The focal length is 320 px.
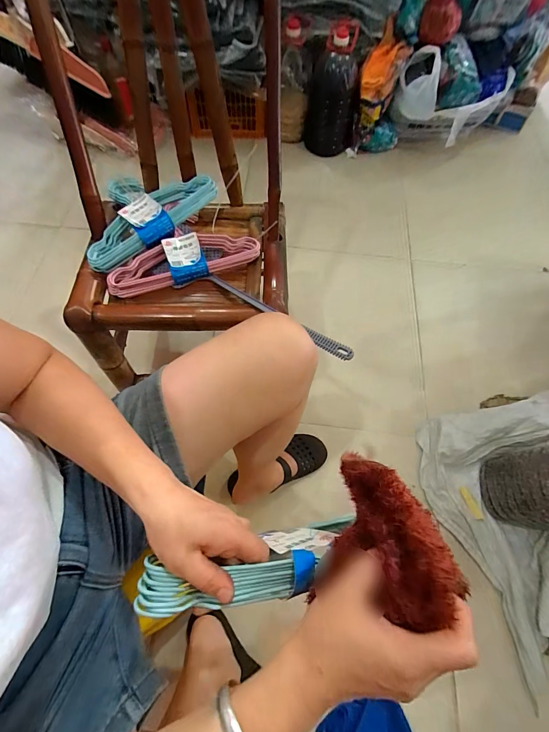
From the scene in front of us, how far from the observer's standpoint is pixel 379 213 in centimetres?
130.5

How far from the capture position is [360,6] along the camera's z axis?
1134 mm

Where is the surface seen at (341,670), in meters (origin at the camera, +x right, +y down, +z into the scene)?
(0.045, 0.205, 0.215)

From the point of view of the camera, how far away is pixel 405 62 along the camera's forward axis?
1.129 m

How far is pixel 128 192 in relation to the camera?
67.8cm

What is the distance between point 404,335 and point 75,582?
911mm

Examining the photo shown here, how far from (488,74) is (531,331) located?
1.111 metres

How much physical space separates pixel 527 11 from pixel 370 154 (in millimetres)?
734

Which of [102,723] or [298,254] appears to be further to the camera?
[298,254]

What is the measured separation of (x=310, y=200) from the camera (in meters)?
1.224

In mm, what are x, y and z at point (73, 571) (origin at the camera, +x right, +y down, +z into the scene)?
(-207, 211, 328)

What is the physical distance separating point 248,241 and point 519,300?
93.4 centimetres

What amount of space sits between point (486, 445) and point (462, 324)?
410 mm

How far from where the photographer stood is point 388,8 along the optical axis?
1116mm

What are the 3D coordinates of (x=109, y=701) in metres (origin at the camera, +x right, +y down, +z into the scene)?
(-0.182, 0.371, 0.353)

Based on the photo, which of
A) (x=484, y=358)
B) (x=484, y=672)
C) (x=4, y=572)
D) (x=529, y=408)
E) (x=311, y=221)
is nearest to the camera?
(x=4, y=572)

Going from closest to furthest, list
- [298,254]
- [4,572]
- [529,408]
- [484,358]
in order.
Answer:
[4,572] → [529,408] → [484,358] → [298,254]

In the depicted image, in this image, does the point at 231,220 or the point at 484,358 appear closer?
the point at 231,220

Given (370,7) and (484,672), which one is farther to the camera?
(370,7)

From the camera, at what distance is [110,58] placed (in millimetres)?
1119

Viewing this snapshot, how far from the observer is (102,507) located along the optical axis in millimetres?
381

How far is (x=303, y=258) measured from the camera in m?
1.065
